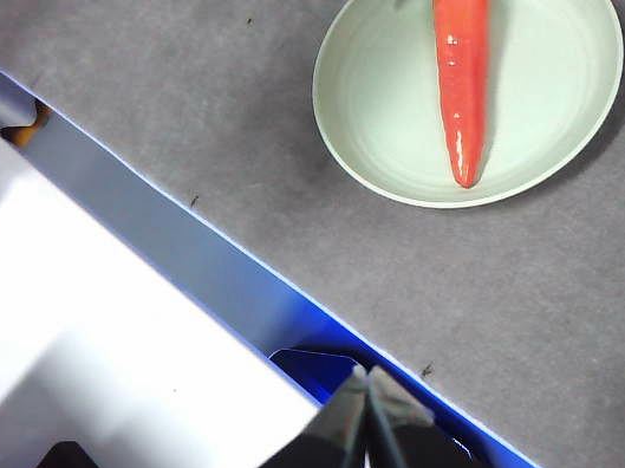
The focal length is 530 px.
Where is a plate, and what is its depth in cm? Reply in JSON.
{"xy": [383, 106], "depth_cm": 38.2}
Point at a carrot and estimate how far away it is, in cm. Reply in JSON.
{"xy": [462, 83], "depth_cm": 33.8}
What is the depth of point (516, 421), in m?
0.309
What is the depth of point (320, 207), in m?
0.378
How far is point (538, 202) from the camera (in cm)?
33.8
